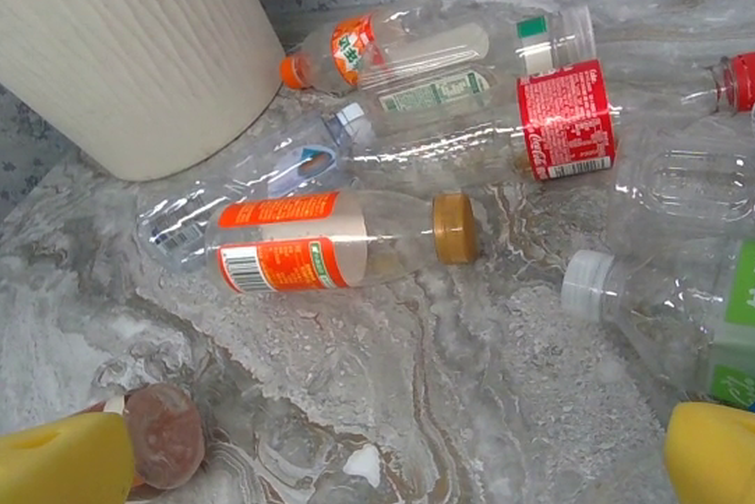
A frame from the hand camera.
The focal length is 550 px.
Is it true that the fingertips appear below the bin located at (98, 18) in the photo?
yes
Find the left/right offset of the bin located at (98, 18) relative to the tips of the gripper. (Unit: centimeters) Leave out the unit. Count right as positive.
-20.7
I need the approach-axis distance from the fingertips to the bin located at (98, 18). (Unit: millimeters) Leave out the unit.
338
